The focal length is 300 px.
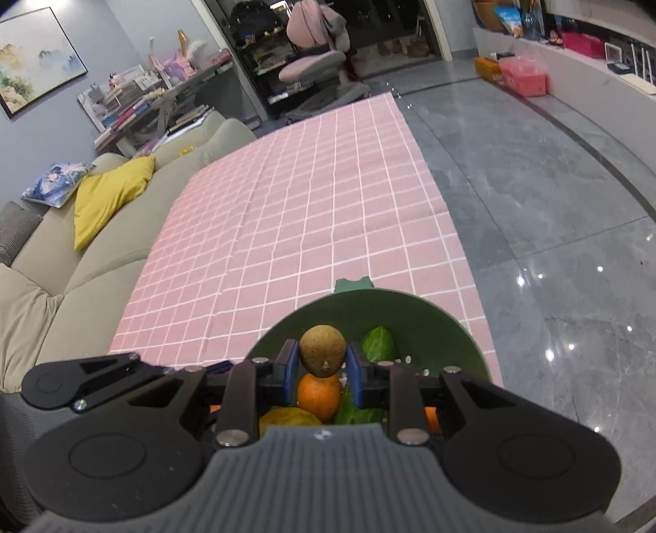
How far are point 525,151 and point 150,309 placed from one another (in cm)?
133.8

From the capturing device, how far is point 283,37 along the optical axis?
1867 millimetres

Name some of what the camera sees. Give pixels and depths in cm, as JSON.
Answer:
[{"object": "brown kiwi", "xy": [322, 349], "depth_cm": 13.3}, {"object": "pink checked cloth", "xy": [308, 226], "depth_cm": 46.4}, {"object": "cucumber", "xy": [379, 349], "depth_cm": 23.6}, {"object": "beige sofa", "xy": [82, 267], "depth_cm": 90.0}, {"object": "bowl", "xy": [431, 316], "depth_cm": 20.9}]

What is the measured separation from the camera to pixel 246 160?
30.56 inches

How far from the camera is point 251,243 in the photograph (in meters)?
0.493

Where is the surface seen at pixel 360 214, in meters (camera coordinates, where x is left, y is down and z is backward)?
(-0.053, -0.088, -0.432)

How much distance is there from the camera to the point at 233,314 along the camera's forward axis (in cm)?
40.3

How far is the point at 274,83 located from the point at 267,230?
244.5 centimetres

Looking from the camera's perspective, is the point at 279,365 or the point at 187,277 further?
the point at 187,277

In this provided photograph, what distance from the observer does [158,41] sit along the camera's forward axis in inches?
69.94

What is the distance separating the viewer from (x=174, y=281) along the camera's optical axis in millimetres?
533

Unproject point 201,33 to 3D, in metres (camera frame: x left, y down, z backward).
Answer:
(1.031, -2.044, -1.829)

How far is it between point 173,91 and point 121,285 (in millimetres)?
1211

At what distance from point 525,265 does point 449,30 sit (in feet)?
7.734

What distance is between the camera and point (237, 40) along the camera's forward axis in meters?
1.860

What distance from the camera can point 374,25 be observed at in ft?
8.695

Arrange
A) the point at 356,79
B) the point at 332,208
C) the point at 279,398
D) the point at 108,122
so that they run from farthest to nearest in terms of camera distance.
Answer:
1. the point at 356,79
2. the point at 108,122
3. the point at 332,208
4. the point at 279,398

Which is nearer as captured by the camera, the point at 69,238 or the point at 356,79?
the point at 69,238
